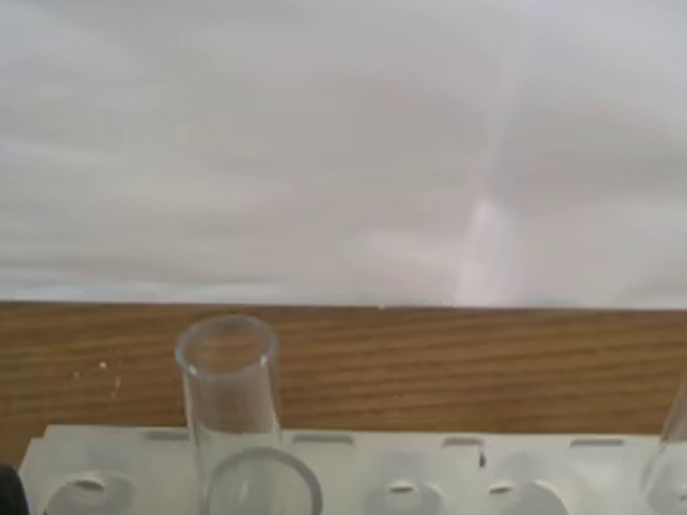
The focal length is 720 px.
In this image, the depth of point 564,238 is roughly 31.4cm.
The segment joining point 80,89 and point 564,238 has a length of 20.8cm.
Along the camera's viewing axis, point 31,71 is 25.8cm out.
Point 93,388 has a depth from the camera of 28.4cm.
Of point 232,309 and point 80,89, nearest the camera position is point 80,89.
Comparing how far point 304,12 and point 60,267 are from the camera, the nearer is point 304,12.
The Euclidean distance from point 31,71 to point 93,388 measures 12.2cm.
